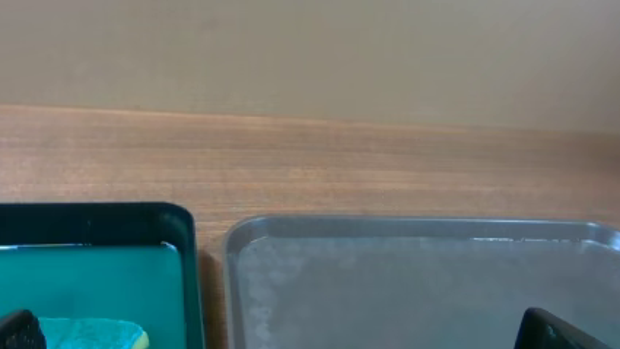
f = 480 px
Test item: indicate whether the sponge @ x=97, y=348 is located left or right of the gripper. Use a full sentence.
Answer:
In this image, the sponge @ x=97, y=348 sits on the gripper's left.
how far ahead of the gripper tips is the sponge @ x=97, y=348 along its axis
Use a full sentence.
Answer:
The forward offset of the sponge @ x=97, y=348 from the gripper's fingertips along the gripper's pointing direction is 11.0 cm.
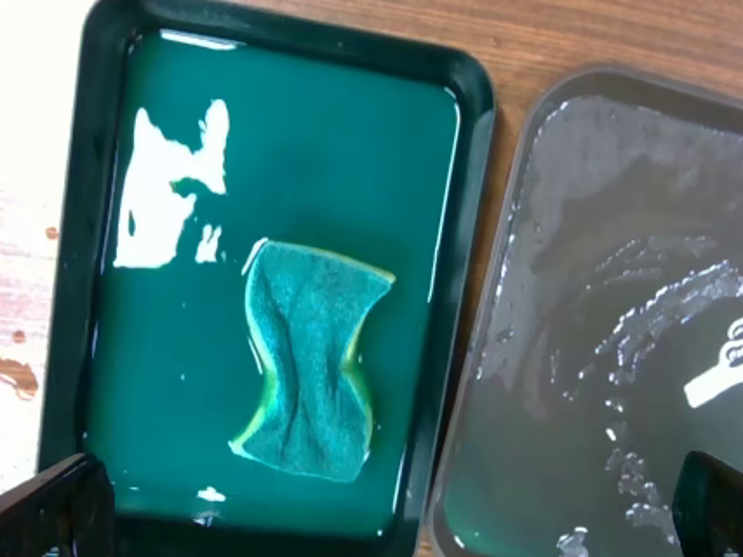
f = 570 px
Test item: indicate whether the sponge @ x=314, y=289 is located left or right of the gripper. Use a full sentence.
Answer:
In this image, the sponge @ x=314, y=289 sits on the gripper's left.
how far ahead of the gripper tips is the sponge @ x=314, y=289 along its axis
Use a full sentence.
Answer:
The forward offset of the sponge @ x=314, y=289 from the gripper's fingertips along the gripper's pointing direction is 17.2 cm.
